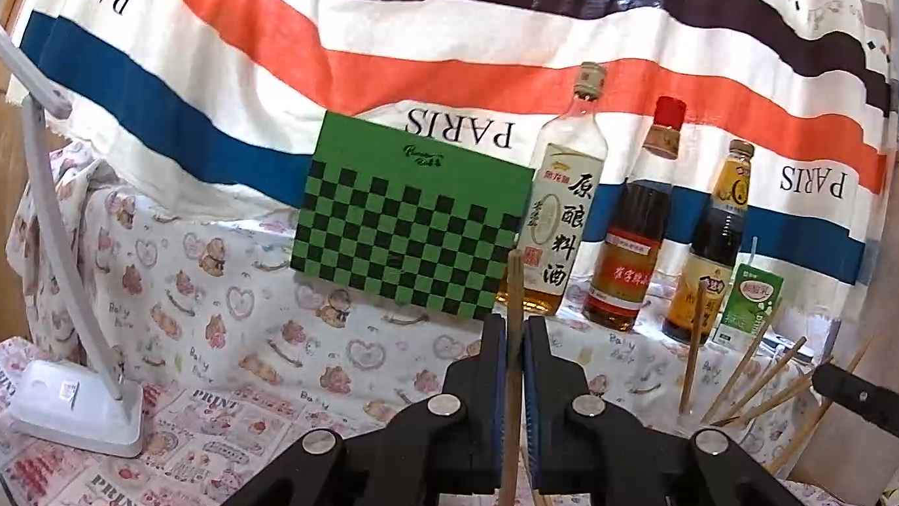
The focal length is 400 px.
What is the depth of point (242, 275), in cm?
30.7
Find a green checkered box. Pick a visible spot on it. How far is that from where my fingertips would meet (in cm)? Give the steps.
Where the fingertips would meet: pixel (507, 327), depth ≈ 13.1 cm
Green checkered box: pixel (413, 231), depth ≈ 30.5 cm
Ahead = object depth − fingertip depth = 30.5 − 13.1 = 17.4 cm
Right of the fingertips ≈ -7.3 cm
Down from the fingertips ≈ -2.8 cm
Straight-line distance = √(ahead² + right² + down²) = √(17.4² + (-7.3)² + (-2.8)²) = 19.1 cm
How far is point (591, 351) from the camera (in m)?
0.372
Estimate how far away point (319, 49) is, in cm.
32.8
